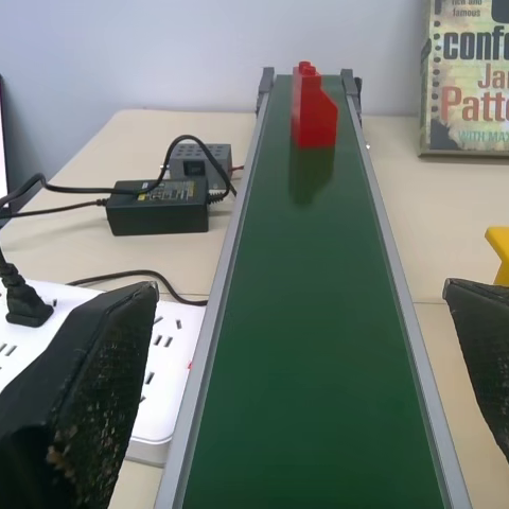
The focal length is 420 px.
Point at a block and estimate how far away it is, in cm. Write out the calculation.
Location: (314, 110)
Endpoints: (314, 68), (314, 146)
Span in pixels = 146 − 68 = 78 px
Physical span ≈ 6.2 cm
Distance = focal length × physical span ÷ span in pixels = 420 × 6.2 ÷ 78 = 33.4 cm
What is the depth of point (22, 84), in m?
0.67
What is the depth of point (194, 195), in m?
0.38
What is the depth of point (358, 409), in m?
0.16
